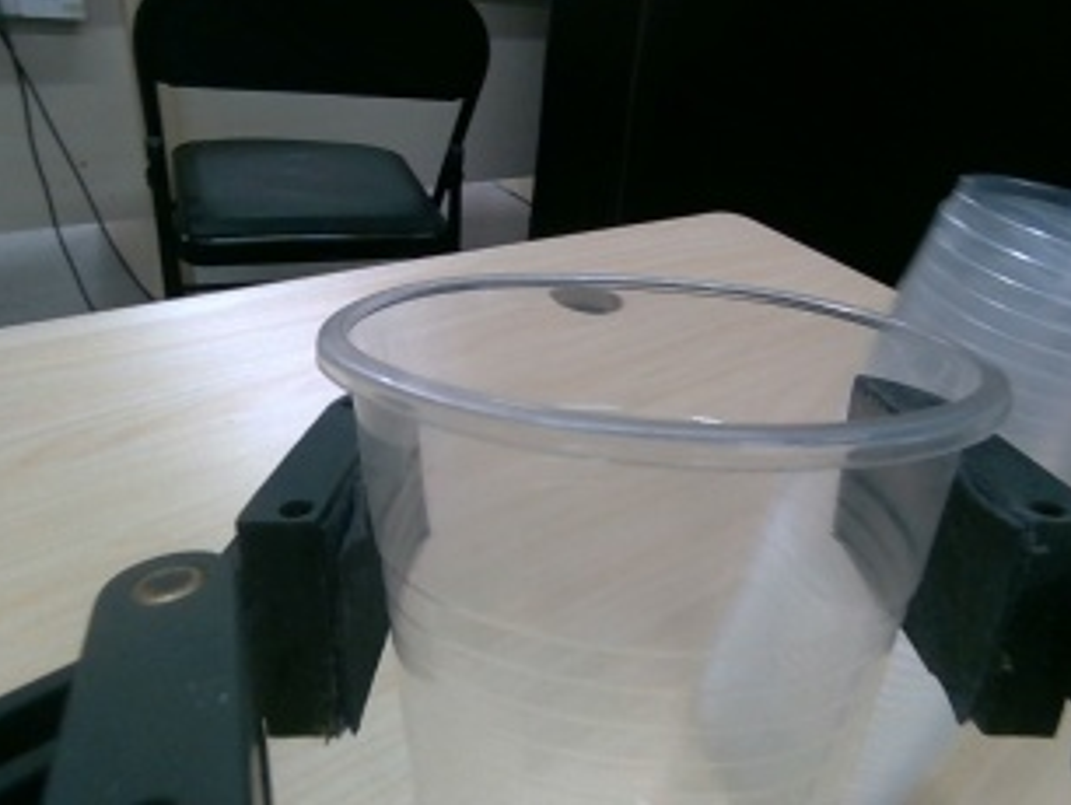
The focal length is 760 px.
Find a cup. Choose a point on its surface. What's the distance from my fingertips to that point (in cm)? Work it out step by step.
Where the fingertips would meet: at (625, 429), depth ≈ 11.2 cm
Cup: at (656, 512), depth ≈ 6.0 cm
Ahead = object depth − fingertip depth = 6.0 − 11.2 = -5.2 cm
Right of the fingertips ≈ -0.3 cm
Down from the fingertips ≈ 0.4 cm
Total distance = √(ahead² + right² + down²) = √((-5.2)² + (-0.3)² + 0.4²) = 5.2 cm
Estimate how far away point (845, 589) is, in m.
0.07
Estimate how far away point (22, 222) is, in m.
1.23
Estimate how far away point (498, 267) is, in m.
0.52
